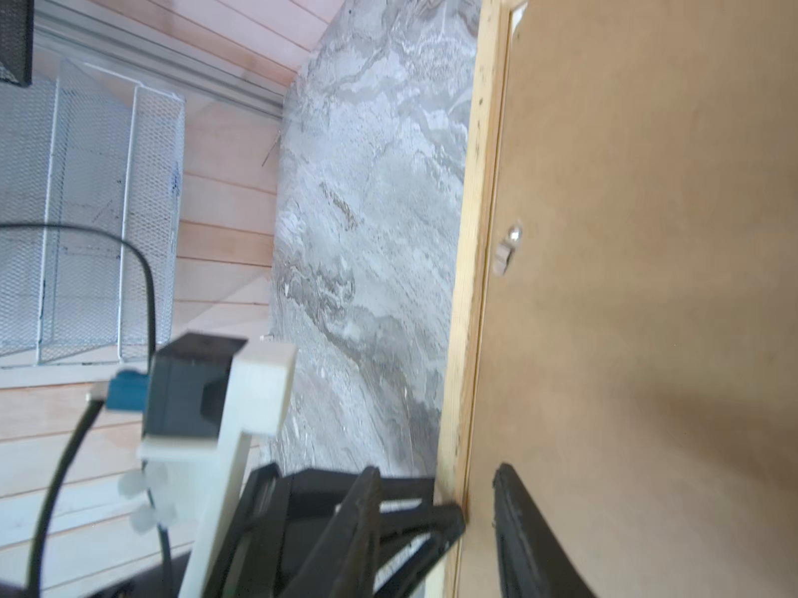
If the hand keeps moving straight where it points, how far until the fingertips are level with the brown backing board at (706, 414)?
Around 0.5 in forward.

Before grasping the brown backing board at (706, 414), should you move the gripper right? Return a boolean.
true

